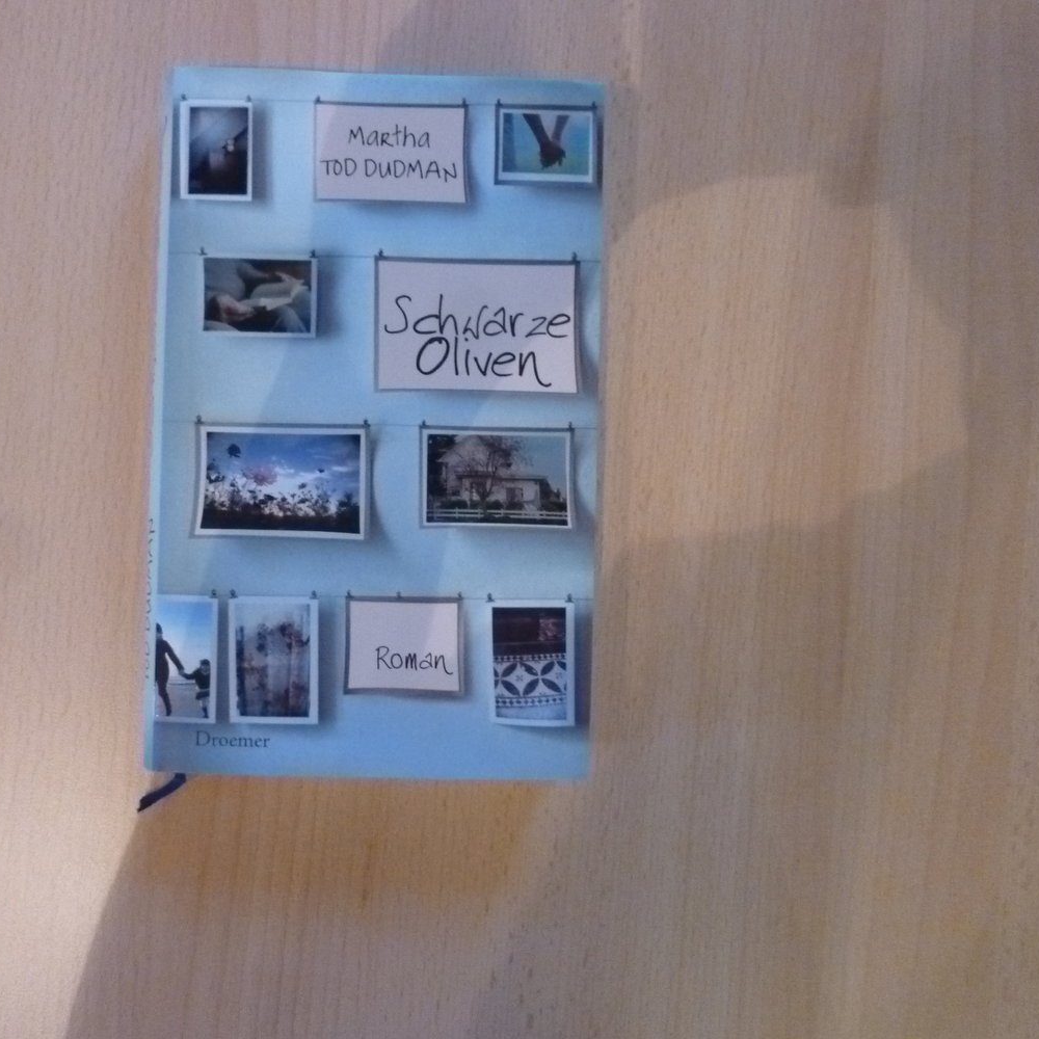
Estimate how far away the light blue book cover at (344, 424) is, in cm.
31.1
